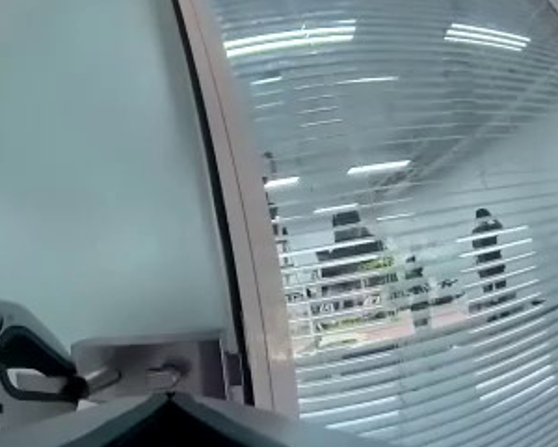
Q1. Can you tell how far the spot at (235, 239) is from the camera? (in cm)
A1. 39.2 cm

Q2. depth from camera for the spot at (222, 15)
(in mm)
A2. 498 mm

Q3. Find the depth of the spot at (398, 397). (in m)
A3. 0.391 m

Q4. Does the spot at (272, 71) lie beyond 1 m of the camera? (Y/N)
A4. N

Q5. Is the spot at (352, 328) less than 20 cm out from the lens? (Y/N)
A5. N

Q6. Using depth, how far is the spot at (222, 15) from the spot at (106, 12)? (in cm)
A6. 28.6 cm

